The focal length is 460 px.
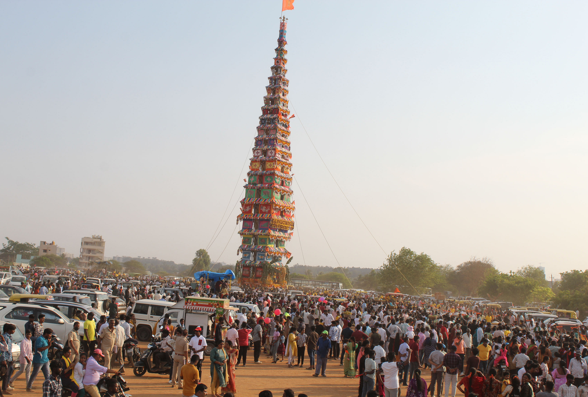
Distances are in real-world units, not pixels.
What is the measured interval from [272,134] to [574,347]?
48.4m

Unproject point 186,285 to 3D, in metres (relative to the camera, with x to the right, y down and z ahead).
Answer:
(-10.79, 8.80, 45.97)

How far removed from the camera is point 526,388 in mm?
9016

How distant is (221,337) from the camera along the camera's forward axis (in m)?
14.4

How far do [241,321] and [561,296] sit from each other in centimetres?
4279

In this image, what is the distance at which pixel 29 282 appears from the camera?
36.1m

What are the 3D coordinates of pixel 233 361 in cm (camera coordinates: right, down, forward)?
(-153, 412, 1152)

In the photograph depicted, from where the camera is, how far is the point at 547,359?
1127 cm

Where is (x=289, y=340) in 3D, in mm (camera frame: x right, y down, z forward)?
(-168, 5031, 16156)

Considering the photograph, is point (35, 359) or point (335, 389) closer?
point (35, 359)

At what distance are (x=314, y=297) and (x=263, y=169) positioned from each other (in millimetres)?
28531

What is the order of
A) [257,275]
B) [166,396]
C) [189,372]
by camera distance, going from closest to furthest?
[189,372] → [166,396] → [257,275]

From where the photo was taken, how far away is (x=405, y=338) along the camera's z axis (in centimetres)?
1443

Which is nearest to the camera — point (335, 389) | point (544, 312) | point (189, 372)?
point (189, 372)

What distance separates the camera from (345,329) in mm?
15539

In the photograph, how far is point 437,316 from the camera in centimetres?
2688

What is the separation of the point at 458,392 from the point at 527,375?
504cm

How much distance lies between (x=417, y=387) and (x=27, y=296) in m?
15.9

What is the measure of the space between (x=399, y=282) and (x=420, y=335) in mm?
57470

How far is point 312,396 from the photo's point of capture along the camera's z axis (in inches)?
476

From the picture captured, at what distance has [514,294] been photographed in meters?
63.6

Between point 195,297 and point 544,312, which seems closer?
point 195,297

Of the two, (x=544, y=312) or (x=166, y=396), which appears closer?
(x=166, y=396)
